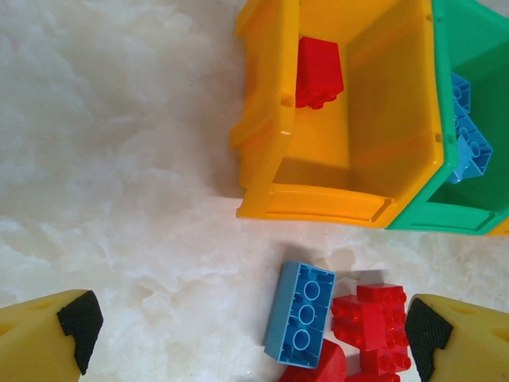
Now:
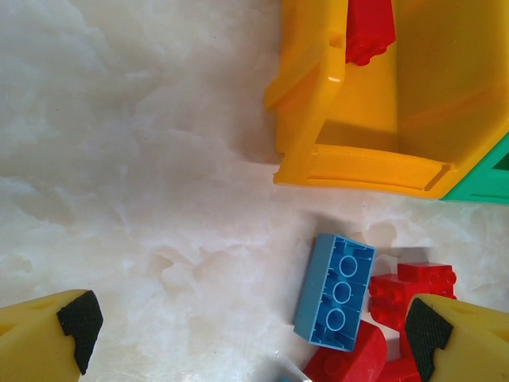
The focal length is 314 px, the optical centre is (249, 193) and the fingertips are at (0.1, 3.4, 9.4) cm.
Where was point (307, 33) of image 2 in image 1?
[266, 89]
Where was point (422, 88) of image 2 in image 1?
[368, 131]
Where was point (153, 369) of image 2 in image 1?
out of view
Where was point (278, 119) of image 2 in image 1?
[242, 158]
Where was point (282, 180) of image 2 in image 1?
[244, 214]
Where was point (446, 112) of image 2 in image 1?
[387, 153]
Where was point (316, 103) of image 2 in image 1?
[270, 151]
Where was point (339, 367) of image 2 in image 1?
out of view
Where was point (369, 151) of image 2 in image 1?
[320, 189]
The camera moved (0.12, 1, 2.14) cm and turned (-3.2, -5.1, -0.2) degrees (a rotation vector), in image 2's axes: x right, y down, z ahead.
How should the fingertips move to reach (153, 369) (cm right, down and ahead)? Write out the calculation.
In image 1: out of view, so can't triangulate
Depth by eye ≈ 16.8 cm
Right of the camera = (x - centre x) × depth / focal length = (153 - 249) × 16.8 / 314 = -5.1 cm
Down from the camera = (y - centre y) × depth / focal length = (369 - 193) × 16.8 / 314 = 9.4 cm
From the fingertips = (right, down, depth) - fingertips = (-5.1, 9.4, 16.8) - (0.1, 3.4, 9.4) = (-5.2, 6.0, 7.4) cm
If I closed now, would that point be between the fingertips? no
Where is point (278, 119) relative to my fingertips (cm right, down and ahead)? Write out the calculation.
In image 1: (242, 158)
Lens distortion: small
Without the rotation = (242, 158) rotated by (3.2, 5.1, 0.2) degrees = (270, 140)
Shift in y = 140 - 119 = 21 px
Pixels from centre = 140 - 193 = -53 px
Depth = (focal length × move down - pixels from centre × move ahead) / shift = (314 × 1 - (-53) × 2.14) / 21 = (314 - (-113.42)) / 21 = 427.42 / 21 = 20.4 cm
Right of the camera = (x - centre x) × depth / focal length = (278 - 249) × 20.4 / 314 = 1.9 cm
Down from the camera = (y - centre y) × depth / focal length = (119 - 193) × 20.4 / 314 = -4.8 cm
From the fingertips = (right, down, depth) - fingertips = (1.9, -4.8, 20.4) - (0.1, 3.4, 9.4) = (1.8, -8.2, 11.0) cm
If I closed now, would that point be between the fingertips? no
